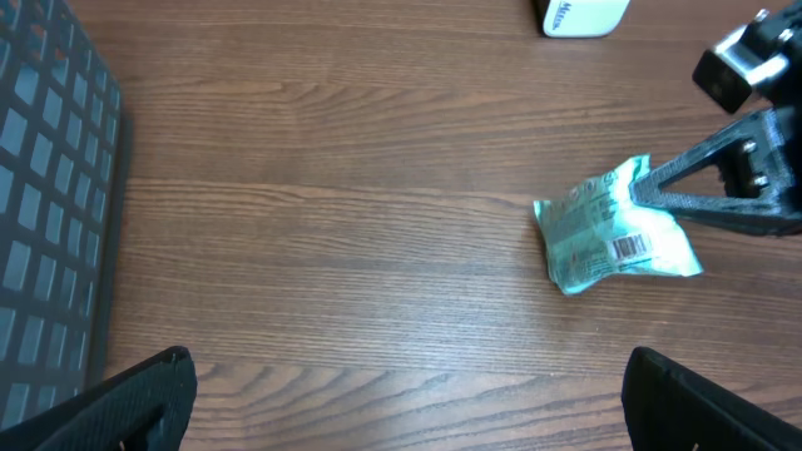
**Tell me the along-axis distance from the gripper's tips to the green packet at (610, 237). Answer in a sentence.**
The approach depth from the fingertips to the green packet at (610, 237) is about 6.8 inches.

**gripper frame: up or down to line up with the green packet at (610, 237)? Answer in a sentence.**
In the tool frame, the vertical direction toward the green packet at (610, 237) is down.

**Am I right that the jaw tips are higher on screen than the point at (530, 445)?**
Yes.

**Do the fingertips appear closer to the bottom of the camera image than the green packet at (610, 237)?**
Yes.

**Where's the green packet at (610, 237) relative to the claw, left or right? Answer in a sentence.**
Aligning the TCP with the green packet at (610, 237) requires a shift to the right.

